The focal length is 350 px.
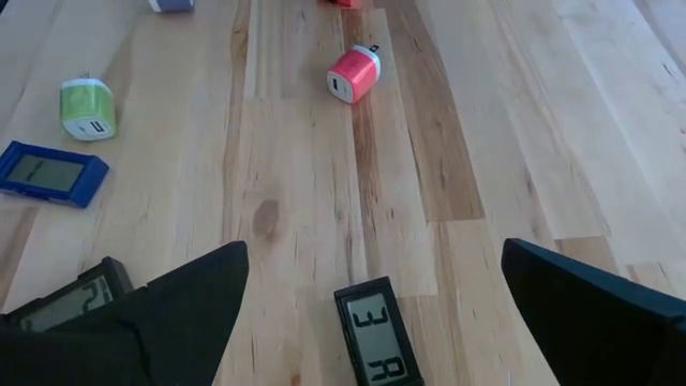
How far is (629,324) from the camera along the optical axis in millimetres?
65

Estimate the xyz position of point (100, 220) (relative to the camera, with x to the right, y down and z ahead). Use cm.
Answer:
(-17.1, 1.9, 23.5)

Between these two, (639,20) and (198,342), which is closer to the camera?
(198,342)

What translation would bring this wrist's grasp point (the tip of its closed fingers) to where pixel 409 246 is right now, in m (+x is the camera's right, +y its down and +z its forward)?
(0.030, 0.018, 0.126)

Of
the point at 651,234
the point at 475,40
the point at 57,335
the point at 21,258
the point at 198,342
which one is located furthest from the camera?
the point at 475,40

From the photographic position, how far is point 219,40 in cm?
31.7

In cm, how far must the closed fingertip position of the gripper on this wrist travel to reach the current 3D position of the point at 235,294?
4.5

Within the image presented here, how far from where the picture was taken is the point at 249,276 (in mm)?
222

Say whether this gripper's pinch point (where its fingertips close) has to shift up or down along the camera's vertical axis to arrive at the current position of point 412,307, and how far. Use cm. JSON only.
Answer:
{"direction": "down", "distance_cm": 5.3}

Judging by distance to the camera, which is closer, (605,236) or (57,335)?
(57,335)

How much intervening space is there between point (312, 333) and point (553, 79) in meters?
0.30

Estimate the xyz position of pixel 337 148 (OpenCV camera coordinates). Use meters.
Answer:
(-0.010, -0.034, 0.269)

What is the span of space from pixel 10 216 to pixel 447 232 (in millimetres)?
298

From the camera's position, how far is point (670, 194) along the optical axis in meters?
0.26

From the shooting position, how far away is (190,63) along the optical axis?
0.30m

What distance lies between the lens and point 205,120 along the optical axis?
0.28 meters

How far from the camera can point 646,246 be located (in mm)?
242

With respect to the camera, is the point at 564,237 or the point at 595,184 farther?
the point at 595,184

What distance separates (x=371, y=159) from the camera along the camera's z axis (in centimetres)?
26.6

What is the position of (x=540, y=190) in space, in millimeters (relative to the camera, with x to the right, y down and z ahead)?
(142, -1, 259)

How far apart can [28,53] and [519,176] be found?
1.389 ft

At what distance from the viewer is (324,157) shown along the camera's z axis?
0.27 metres

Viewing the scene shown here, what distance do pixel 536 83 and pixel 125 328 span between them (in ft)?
1.13

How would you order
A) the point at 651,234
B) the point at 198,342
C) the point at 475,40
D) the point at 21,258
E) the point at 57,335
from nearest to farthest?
the point at 57,335 → the point at 198,342 → the point at 21,258 → the point at 651,234 → the point at 475,40

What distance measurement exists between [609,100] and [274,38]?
0.995 feet

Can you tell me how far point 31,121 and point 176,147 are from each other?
0.12m

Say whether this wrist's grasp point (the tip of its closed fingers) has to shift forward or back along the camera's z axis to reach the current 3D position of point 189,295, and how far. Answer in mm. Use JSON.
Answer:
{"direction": "back", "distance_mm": 36}
